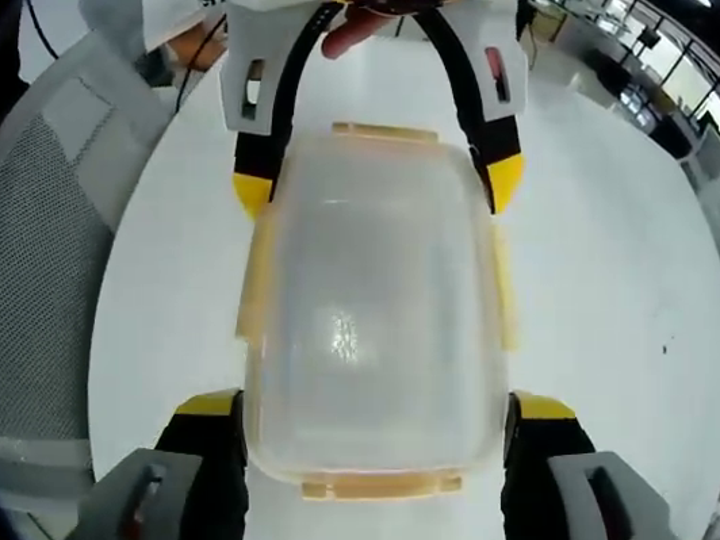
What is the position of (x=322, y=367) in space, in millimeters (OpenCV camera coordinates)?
(-24, 61, 173)

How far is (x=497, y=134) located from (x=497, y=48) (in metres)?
0.04

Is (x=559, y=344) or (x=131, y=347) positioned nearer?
(x=131, y=347)

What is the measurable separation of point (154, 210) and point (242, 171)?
153 mm

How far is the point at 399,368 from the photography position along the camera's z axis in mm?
175

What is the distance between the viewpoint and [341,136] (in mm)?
189

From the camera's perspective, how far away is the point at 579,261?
0.710ft

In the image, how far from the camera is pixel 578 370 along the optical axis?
0.582 ft

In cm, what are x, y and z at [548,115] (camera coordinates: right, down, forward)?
(27.7, -22.9, 31.1)

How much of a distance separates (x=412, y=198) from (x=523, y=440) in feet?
0.57

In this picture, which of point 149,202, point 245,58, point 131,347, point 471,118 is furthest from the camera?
point 149,202

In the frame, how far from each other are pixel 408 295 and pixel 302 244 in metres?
0.08

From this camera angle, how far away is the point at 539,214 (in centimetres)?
23.1

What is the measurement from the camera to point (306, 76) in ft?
0.93

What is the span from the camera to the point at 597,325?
0.634ft

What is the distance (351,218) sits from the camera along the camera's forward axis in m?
0.20

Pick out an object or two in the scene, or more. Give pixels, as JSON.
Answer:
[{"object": "mesh chair", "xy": [27, 279]}]

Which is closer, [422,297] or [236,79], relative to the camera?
[236,79]
